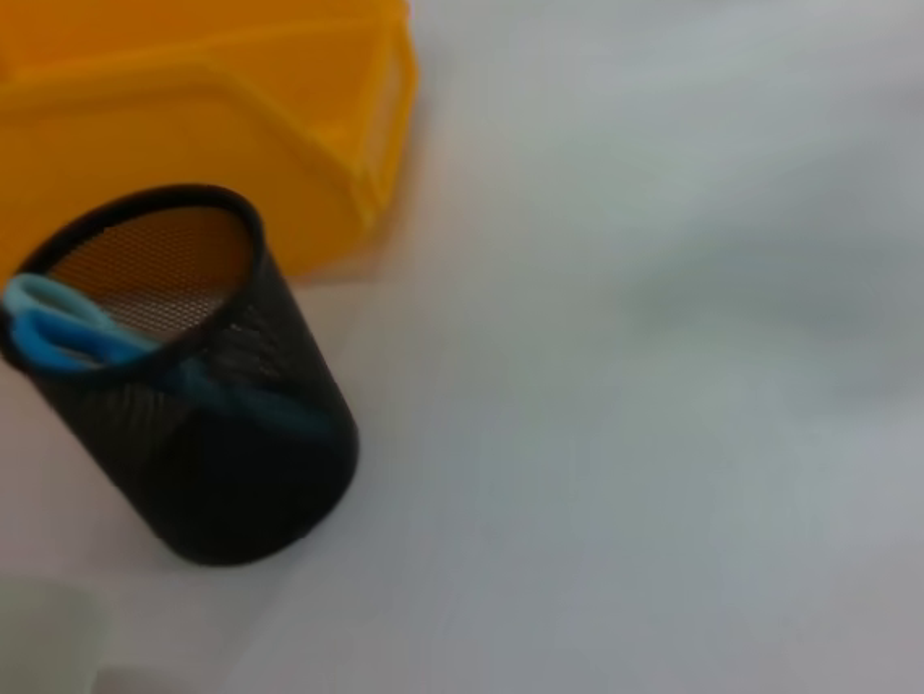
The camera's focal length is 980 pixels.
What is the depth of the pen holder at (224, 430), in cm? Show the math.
Physical span ~ 12.4 cm
Edge pixels: (76, 222), (326, 513)
Span in pixels = sqrt((326 - 76)**2 + (513 - 222)**2) = 384 px
Distance = focal length * physical span / span in pixels = 980 * 12.4 / 384 = 31.6 cm
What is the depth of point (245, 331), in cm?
28.1
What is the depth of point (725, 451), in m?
0.326
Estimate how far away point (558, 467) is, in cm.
33.4
